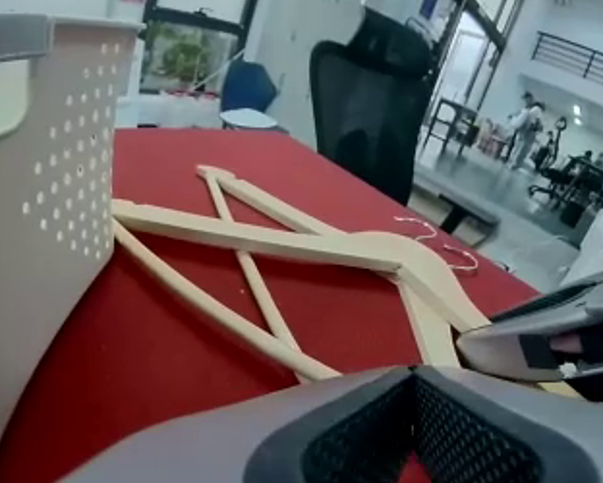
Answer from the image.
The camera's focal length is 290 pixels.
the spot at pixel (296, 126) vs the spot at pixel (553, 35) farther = The spot at pixel (553, 35)
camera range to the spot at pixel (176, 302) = 19 cm
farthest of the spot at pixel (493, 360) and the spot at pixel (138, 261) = The spot at pixel (138, 261)
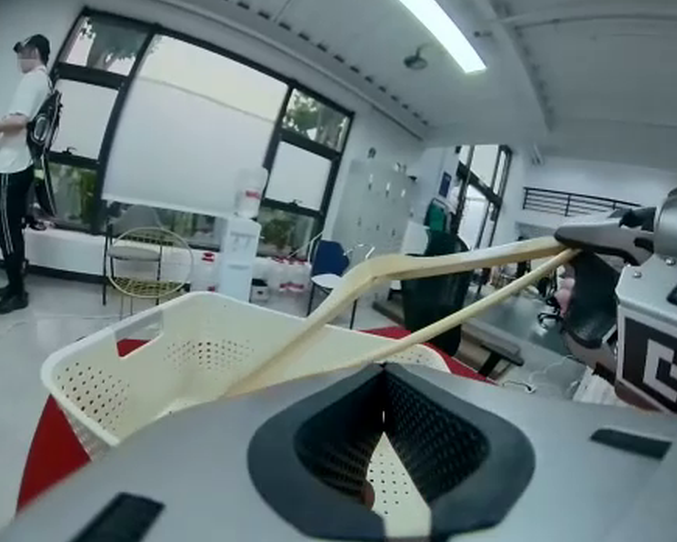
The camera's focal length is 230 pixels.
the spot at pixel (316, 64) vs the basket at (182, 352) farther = The spot at pixel (316, 64)
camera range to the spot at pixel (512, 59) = 110 cm
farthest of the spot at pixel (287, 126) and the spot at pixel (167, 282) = The spot at pixel (287, 126)
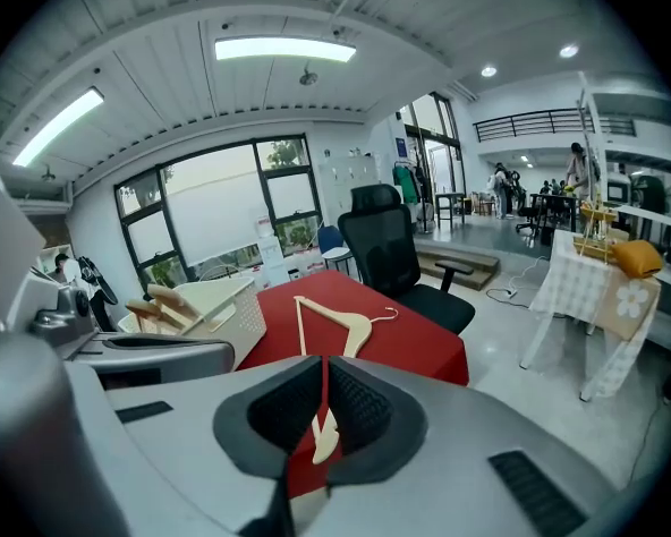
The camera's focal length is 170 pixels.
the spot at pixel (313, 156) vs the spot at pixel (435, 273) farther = The spot at pixel (313, 156)
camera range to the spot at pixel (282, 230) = 302 cm
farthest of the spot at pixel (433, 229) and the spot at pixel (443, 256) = The spot at pixel (433, 229)
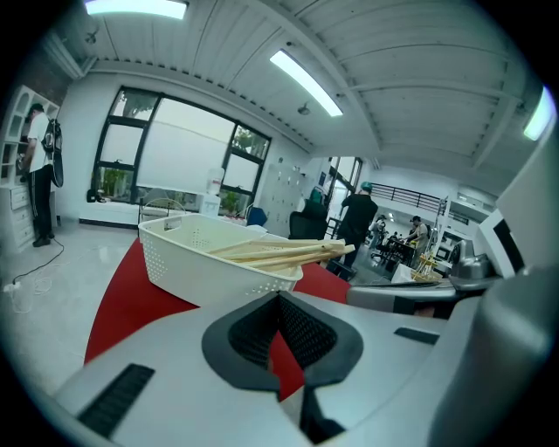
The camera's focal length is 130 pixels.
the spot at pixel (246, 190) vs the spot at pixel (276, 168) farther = The spot at pixel (246, 190)
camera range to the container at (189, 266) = 21 cm
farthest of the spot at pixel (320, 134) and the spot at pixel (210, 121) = The spot at pixel (320, 134)
